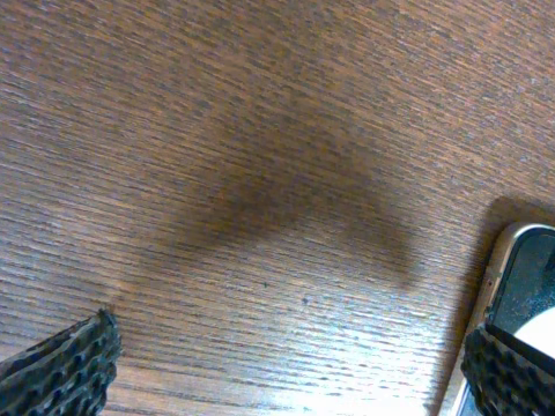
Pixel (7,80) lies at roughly 0.091 metres from the camera.
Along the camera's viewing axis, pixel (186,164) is 0.099 metres out.
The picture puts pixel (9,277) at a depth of 0.097 metres.
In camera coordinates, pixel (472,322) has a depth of 0.115 metres.
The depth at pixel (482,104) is 0.105 metres.
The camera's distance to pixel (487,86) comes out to 0.105 metres.
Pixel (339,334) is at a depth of 0.110 metres.
